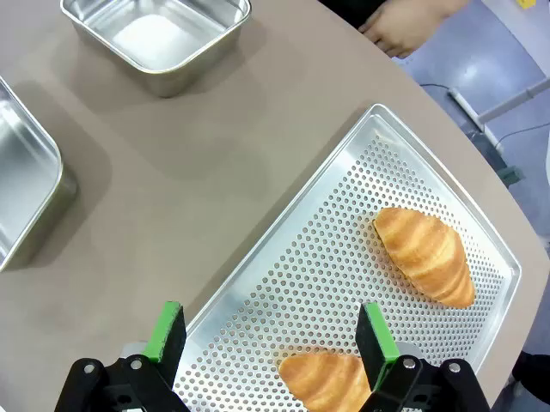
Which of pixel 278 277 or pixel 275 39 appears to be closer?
pixel 278 277

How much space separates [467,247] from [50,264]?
43.3 centimetres

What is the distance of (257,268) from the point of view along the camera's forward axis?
0.260 meters

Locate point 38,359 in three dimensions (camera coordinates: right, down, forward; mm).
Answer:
(-223, 138, 206)

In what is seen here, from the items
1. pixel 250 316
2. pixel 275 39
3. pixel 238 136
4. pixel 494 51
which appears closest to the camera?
pixel 250 316

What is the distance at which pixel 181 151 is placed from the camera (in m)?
0.263

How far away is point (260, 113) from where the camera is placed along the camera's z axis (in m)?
0.283

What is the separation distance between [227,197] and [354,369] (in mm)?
182

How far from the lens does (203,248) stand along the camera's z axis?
0.255 metres

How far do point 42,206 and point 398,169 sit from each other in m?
0.322

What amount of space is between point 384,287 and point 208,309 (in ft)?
0.543

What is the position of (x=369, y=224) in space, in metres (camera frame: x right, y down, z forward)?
(0.090, 0.012, 0.288)

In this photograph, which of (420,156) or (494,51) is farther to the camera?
(494,51)

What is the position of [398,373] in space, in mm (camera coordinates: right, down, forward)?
(38, 51, 83)

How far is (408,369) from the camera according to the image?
0.084m

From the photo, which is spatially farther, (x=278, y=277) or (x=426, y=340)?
(x=426, y=340)

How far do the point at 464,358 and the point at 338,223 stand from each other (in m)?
0.233

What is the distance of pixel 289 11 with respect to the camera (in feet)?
1.014

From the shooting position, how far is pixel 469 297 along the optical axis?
0.871 ft

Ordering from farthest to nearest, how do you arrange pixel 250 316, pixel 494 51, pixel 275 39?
pixel 494 51
pixel 275 39
pixel 250 316

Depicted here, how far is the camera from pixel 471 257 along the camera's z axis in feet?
1.022

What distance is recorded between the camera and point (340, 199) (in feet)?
0.935

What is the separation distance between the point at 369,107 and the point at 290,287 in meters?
0.191
